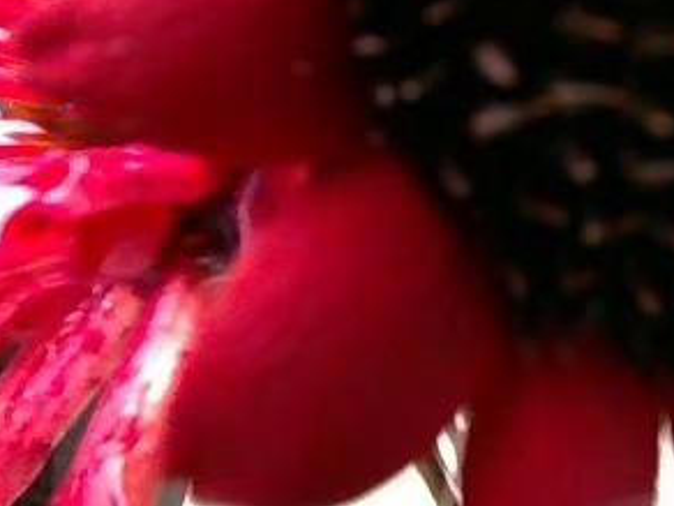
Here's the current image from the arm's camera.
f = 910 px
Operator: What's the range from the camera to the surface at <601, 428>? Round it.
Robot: 0.06 meters.
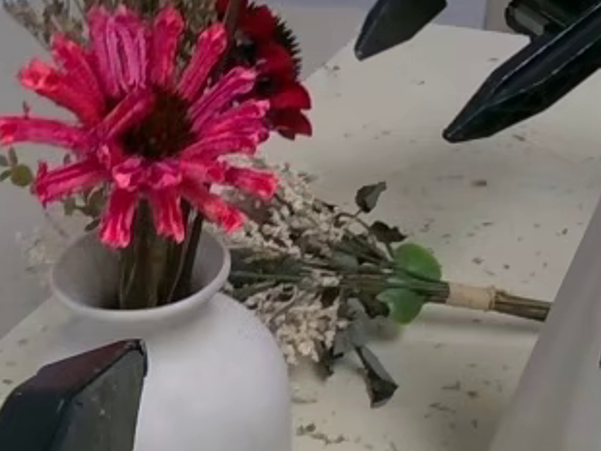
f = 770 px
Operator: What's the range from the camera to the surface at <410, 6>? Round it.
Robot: 0.37 meters.
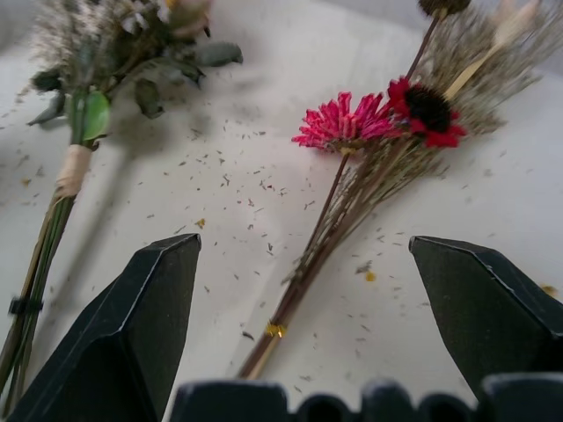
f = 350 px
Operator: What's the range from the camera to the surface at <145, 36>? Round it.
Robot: 0.20 meters.
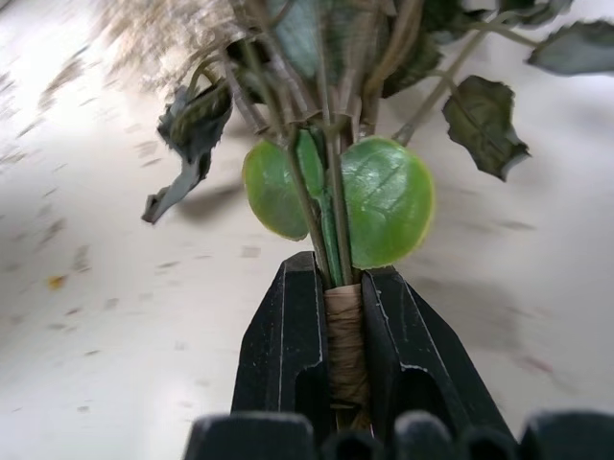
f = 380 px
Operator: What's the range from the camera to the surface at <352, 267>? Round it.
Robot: 0.09 meters.
